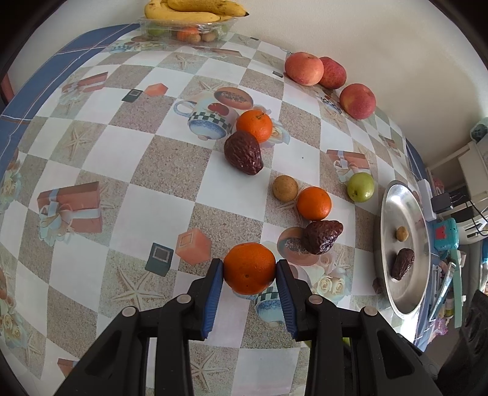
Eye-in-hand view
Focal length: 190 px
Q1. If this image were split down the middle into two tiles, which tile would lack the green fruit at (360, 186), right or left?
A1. left

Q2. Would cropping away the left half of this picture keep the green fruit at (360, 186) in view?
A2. yes

